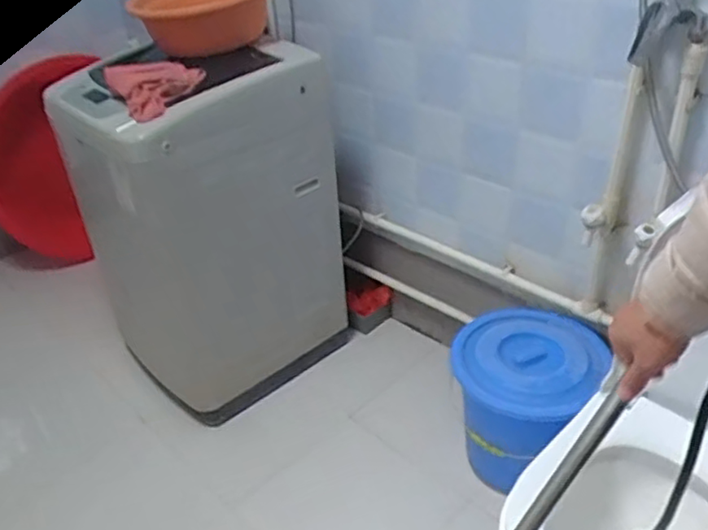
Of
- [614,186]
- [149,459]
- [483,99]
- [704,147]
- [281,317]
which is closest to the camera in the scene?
[704,147]

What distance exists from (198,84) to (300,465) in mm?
941

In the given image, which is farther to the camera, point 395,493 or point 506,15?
point 395,493

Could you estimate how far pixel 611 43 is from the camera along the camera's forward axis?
117.6cm

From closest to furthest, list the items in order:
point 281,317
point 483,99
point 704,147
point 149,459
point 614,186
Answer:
1. point 704,147
2. point 614,186
3. point 483,99
4. point 149,459
5. point 281,317

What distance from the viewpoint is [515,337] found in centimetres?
139.8

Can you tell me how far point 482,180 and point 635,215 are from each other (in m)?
0.35

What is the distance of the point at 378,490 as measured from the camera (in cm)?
151.3

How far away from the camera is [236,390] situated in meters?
1.82

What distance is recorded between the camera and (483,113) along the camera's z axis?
1.41 metres

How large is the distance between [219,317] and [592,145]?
101.9 centimetres

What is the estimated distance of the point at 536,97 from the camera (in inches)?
51.39

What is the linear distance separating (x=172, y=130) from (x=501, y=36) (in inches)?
27.36

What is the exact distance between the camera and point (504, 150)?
1398mm

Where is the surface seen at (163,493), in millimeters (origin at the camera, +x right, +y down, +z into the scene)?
(-459, 551, 1534)

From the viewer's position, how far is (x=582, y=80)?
1.23 meters

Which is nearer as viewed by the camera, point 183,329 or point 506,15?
point 506,15

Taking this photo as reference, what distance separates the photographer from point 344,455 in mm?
1602

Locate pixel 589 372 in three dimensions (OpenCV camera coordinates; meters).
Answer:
(0.485, 0.222, 1.308)

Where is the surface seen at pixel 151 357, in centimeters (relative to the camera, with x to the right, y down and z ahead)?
(-55.2, 25.2, 173.5)

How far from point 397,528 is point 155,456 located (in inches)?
25.13

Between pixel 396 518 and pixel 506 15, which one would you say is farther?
pixel 396 518

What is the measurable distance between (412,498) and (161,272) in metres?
0.83
